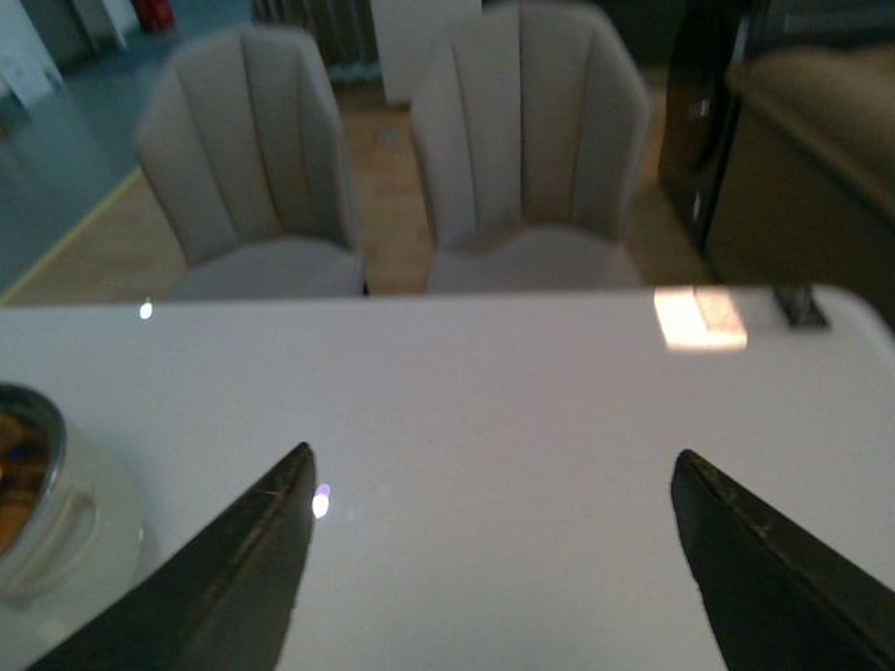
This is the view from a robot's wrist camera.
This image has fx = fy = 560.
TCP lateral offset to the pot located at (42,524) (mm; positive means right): -269
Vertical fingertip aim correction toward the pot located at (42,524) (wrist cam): down
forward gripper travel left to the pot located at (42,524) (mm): 171
